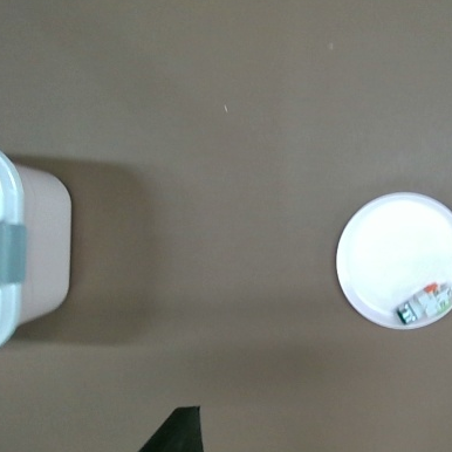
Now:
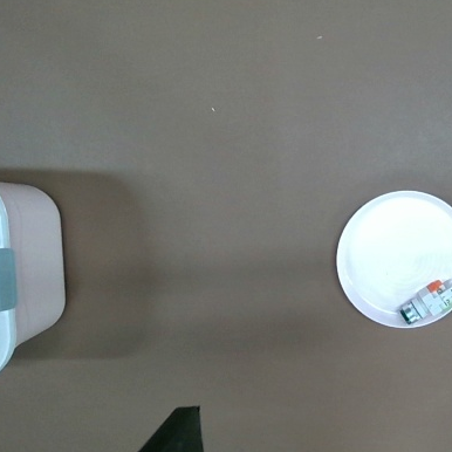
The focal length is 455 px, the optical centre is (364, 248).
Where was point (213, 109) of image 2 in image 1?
[226, 108]
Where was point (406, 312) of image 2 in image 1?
[403, 312]
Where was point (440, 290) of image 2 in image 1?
[436, 292]
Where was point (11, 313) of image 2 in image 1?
[17, 288]
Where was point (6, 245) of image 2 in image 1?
[20, 221]
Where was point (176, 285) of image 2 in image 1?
[178, 275]
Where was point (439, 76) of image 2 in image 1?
[443, 87]
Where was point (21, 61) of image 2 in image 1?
[48, 55]
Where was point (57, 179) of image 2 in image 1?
[72, 168]
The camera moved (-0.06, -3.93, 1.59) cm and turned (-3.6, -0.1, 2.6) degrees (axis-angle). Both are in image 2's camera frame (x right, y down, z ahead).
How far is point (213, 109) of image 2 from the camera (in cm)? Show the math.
Same point in image 1: (226, 108)
Lens distortion: small
Without the rotation = (226, 108) rotated by (3.6, 0.1, -2.6) degrees = (217, 83)
Disparity in y = 83 - 109 = -26 px
Pixels from centre = 83 - 248 = -165 px
Depth = (focal length * move down - pixels from centre * move ahead) / disparity = (455 * (-3.93) - (-165) * 1.59) / (-26) = (-1788.15 - (-262.35)) / (-26) = -1525.8 / (-26) = 58.7 cm
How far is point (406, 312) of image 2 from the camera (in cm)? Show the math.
Same point in image 1: (403, 312)
Lens distortion: small
Without the rotation = (403, 312) rotated by (3.6, 0.1, -2.6) degrees = (406, 281)
Disparity in y = 281 - 312 = -31 px
Pixels from centre = 281 - 248 = 33 px
Depth = (focal length * move down - pixels from centre * move ahead) / disparity = (455 * (-3.93) - 33 * 1.59) / (-31) = (-1788.15 - 52.47) / (-31) = -1840.62 / (-31) = 59.4 cm
